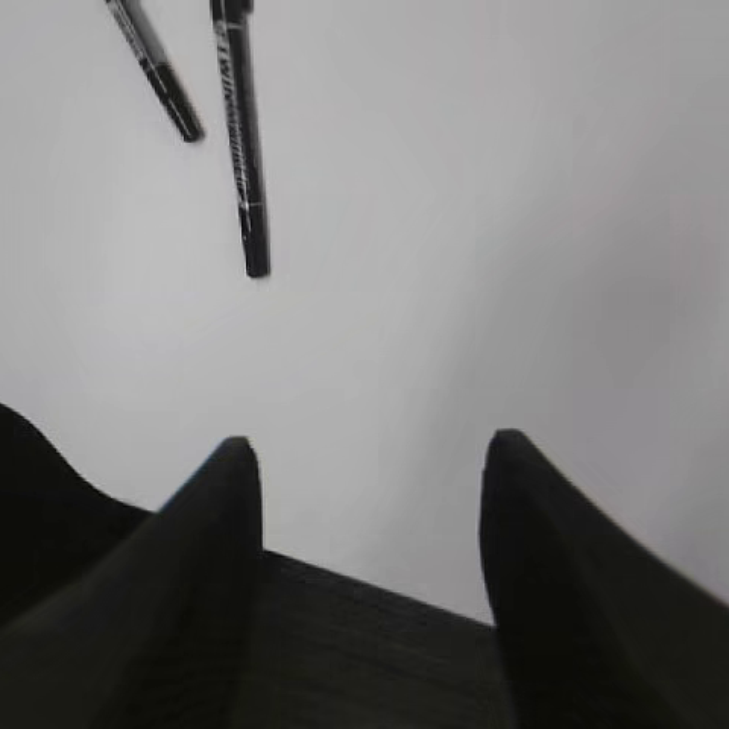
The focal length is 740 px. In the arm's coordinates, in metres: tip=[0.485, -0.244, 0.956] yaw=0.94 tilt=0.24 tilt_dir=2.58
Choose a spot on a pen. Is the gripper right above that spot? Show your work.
Pen: pixel (151, 56)
Spot straight below the gripper: (373, 320)
Offset right in the image: about -0.078 m
Offset up in the image: about 0.097 m
Image right, in the arm's axes = (cos(yaw), sin(yaw)) = (cos(0.94), sin(0.94)) = (0.590, 0.808)
Image up, in the arm's axes = (-sin(yaw), cos(yaw)) = (-0.808, 0.590)
Move = offset right * image right + offset up * image up = -0.078 * (0.590, 0.808) + 0.097 * (-0.808, 0.590) = (-0.124, -0.006) m
Target = tip + move = (0.485, -0.244) + (-0.124, -0.006) = (0.361, -0.250) m
Distance to move = sqrt((-0.124)^2 + (-0.006)^2) = 0.124 m
Lined up (within 0.02 m)? 0.124 >= 0.02, so no
